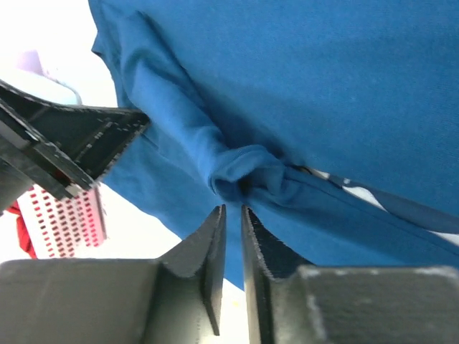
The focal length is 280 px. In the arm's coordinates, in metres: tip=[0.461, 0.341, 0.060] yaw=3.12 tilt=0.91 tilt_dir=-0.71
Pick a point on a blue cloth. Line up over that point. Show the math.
Blue cloth: pixel (254, 89)
Where the gripper would land: (267, 194)
Error right in the image ≈ -0.018 m
Error up in the image ≈ 0.059 m
Image right, in the arm's axes = (cos(yaw), sin(yaw)) = (cos(3.12), sin(3.12)) = (-1.000, 0.022)
Image up, in the arm's axes = (-sin(yaw), cos(yaw)) = (-0.022, -1.000)
Move = error right × image right + error up × image up = -0.018 × (-1.000, 0.022) + 0.059 × (-0.022, -1.000) = (0.017, -0.059) m
Target = tip + move = (0.461, 0.341) + (0.017, -0.059) = (0.478, 0.282) m
Distance to move = √(0.017² + (-0.059)²) = 0.061 m
Lined up before the move (within 0.02 m)? 0.061 ≥ 0.02, so no
